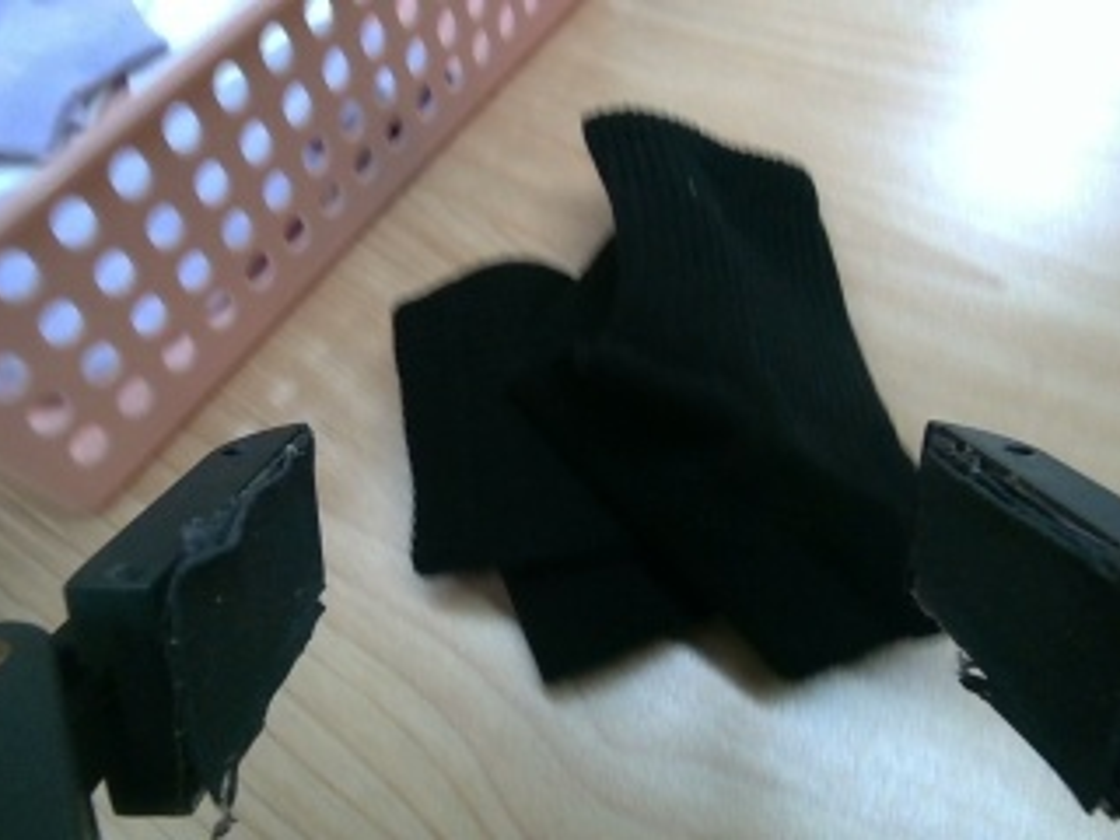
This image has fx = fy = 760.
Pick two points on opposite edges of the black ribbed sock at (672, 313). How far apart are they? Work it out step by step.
Real size ≈ 14.2 cm
Edge pixels: (603, 115), (799, 674)
Apparent size = sqrt((799 - 603)^2 + (674 - 115)^2) = 592 px
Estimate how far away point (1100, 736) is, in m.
0.065
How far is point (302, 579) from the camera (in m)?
0.089
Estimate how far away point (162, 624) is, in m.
0.062
